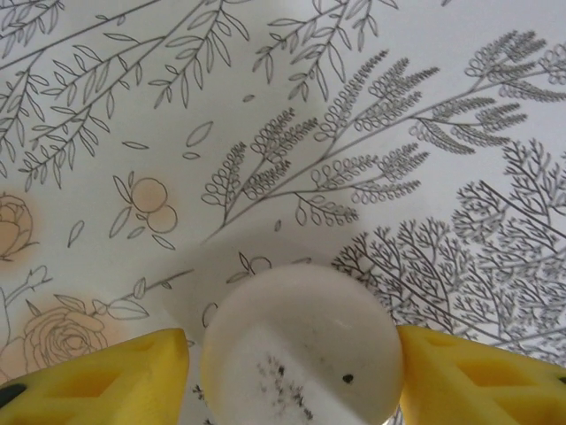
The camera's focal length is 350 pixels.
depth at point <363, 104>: 9 cm.
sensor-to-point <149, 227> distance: 10 cm.
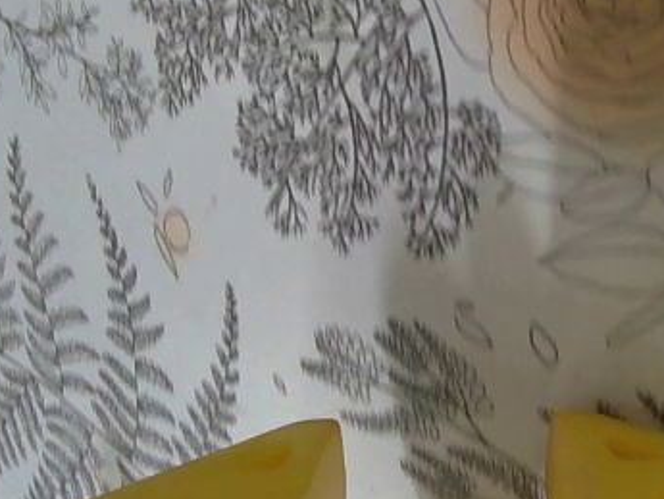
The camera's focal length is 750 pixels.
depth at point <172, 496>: 8 cm.
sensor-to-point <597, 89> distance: 8 cm.
